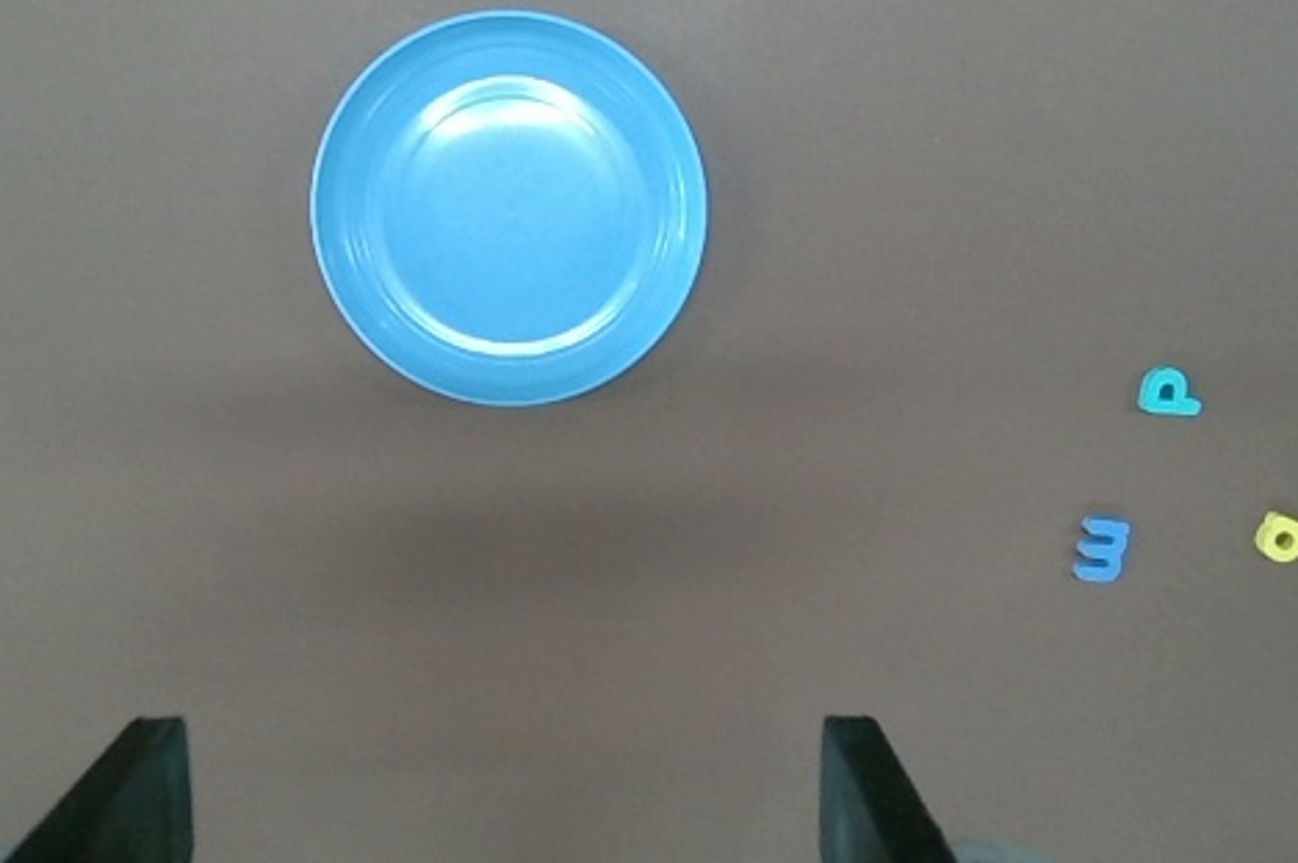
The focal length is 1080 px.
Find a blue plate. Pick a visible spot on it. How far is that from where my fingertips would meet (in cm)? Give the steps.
Where the fingertips would meet: pixel (508, 741), depth ~ 16.4 cm
Blue plate: pixel (507, 200), depth ~ 55.4 cm
Forward = object depth - fingertip depth = 55.4 - 16.4 = 39.0 cm
Right of the fingertips ~ -2.5 cm
Down from the fingertips ~ -13.2 cm
Total distance = sqrt(forward**2 + right**2 + down**2) = sqrt(39.0**2 + (-2.5)**2 + (-13.2)**2) = 41.2 cm
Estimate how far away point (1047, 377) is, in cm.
58.5
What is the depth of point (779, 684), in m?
0.610
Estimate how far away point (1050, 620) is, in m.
0.609
